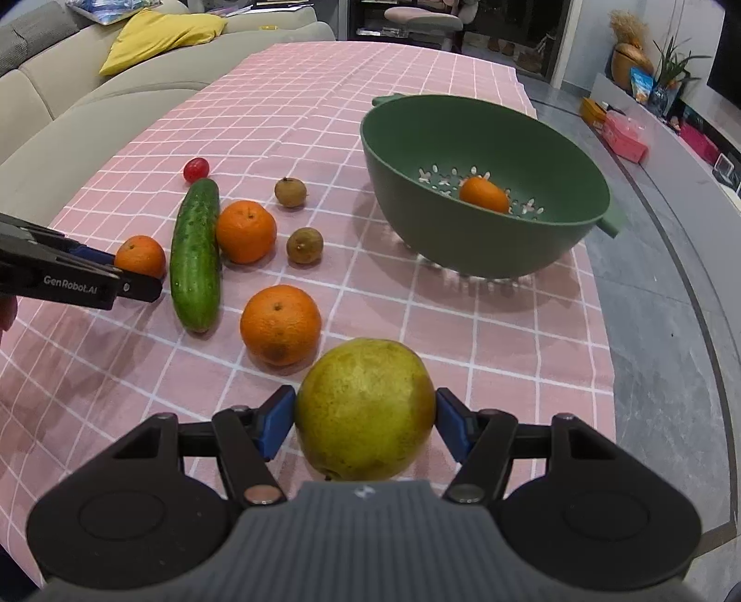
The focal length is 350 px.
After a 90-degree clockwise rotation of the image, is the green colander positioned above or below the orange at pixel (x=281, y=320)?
Below
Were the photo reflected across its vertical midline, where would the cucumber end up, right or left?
Right
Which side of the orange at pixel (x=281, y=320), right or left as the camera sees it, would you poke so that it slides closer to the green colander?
Left
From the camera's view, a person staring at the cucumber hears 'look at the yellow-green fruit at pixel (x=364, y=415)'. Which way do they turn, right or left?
Right
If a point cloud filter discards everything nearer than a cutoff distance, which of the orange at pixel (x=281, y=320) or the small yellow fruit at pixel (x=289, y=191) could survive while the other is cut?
The small yellow fruit
